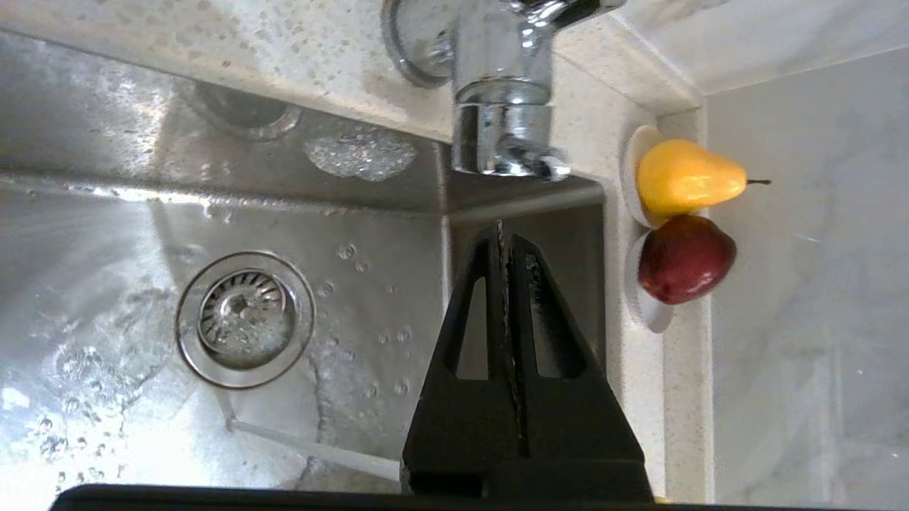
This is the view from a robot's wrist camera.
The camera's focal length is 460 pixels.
width of the red apple, in meters? Format: JSON
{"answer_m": 0.079}

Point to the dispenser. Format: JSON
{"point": null}

Give a pixel on the yellow pear, and its distance along the optical axis in meters. Format: JSON
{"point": [685, 178], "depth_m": 0.451}

